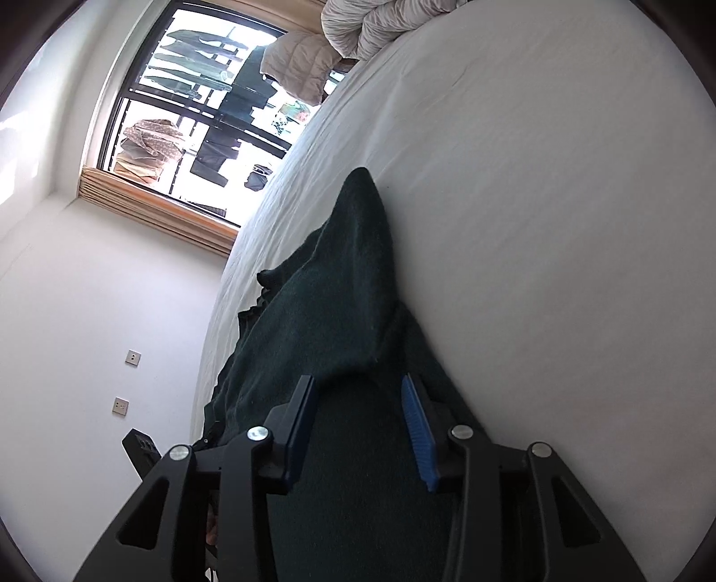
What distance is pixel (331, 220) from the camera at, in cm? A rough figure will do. Depth: 24 centimetres.
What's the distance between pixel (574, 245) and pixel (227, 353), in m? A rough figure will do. About 0.58 metres apart.
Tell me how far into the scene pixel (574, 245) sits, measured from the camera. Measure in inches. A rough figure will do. It's roughly 3 inches from the lens.
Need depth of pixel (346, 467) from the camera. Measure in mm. Somewhere near 134 millimetres.
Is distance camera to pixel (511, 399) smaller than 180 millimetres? yes
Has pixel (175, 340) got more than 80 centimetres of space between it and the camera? yes
